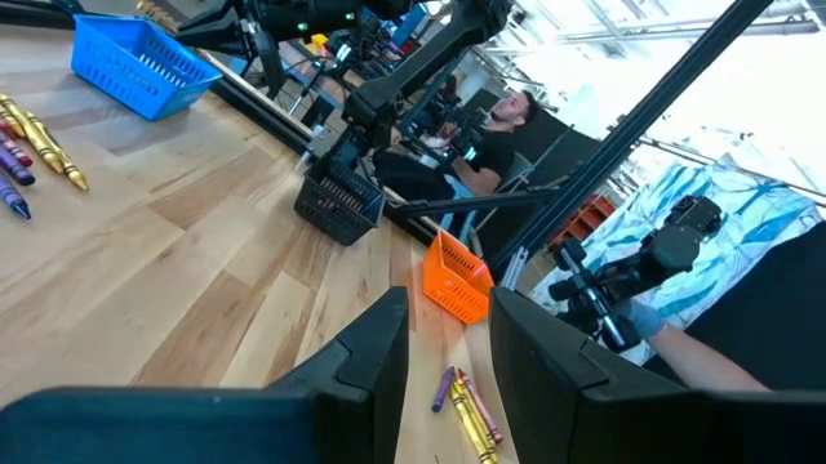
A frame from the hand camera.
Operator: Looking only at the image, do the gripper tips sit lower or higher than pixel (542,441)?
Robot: higher
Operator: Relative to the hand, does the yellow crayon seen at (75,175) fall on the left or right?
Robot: left
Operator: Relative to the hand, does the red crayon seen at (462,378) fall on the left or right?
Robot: right
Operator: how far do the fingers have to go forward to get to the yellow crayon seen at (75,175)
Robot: 0.222 meters
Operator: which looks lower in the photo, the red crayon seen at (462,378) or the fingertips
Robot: the red crayon seen at (462,378)
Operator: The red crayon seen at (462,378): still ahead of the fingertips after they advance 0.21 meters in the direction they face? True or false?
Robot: true
